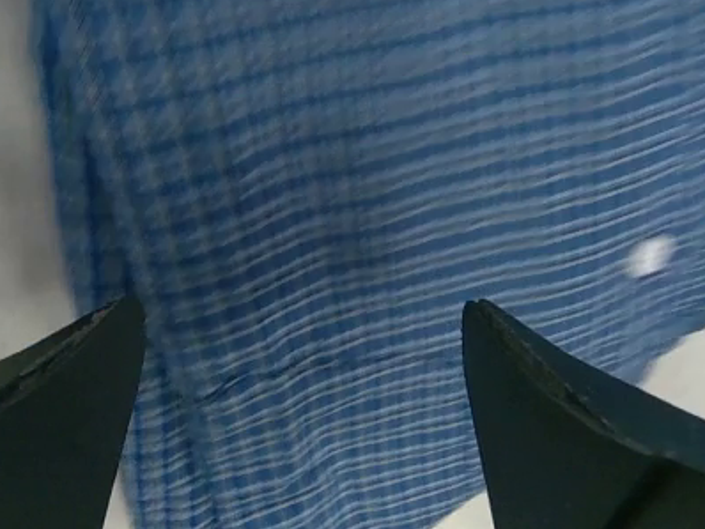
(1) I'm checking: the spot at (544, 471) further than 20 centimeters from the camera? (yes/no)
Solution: no
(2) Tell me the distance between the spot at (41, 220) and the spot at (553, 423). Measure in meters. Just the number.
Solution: 0.13
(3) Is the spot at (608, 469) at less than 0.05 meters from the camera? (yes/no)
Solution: no
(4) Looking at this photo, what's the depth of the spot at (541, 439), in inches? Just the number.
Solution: 4
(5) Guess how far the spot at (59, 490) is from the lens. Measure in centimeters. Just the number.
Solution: 10
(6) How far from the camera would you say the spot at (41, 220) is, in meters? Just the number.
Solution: 0.17
